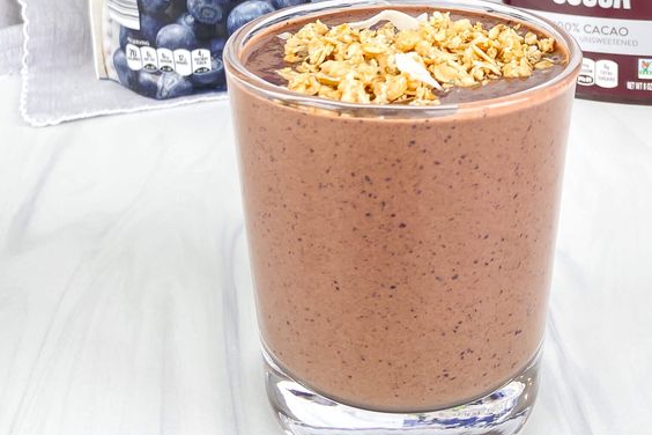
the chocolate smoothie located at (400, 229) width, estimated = 0.10 m
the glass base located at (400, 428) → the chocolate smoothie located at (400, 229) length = 0.06 m
